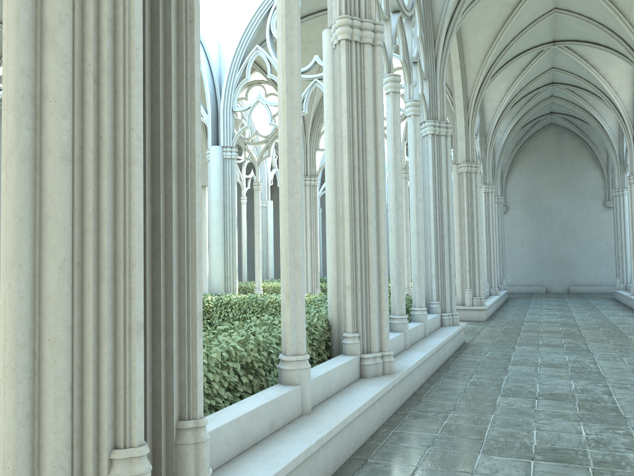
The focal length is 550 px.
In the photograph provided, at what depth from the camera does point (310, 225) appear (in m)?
16.0

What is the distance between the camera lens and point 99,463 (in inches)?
83.4

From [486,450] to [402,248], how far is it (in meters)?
3.40

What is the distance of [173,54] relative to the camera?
2.58 metres

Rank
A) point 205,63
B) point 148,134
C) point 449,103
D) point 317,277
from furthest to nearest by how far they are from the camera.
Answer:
point 317,277
point 449,103
point 205,63
point 148,134

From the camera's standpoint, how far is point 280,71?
4410 millimetres

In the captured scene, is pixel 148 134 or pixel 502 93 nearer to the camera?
pixel 148 134

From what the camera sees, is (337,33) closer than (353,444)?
No

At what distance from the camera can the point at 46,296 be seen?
6.83 feet

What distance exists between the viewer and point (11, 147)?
2061mm

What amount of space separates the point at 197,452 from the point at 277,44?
3.21 m

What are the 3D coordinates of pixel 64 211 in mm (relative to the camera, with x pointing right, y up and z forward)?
(-972, 104, 2111)

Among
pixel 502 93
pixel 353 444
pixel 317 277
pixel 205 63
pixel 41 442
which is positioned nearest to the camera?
pixel 41 442

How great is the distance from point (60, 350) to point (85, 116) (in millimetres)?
912

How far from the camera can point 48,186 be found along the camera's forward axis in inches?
82.8

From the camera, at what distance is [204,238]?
1748 centimetres

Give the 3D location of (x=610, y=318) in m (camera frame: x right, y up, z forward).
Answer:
(7.44, -2.04, 13.94)

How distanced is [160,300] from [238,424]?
3.98ft

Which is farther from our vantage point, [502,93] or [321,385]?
[502,93]

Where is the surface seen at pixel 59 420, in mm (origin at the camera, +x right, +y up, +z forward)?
(-969, -687, 2068)

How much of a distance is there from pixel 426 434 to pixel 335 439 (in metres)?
1.17

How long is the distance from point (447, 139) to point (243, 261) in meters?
11.7

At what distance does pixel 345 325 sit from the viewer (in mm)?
5598
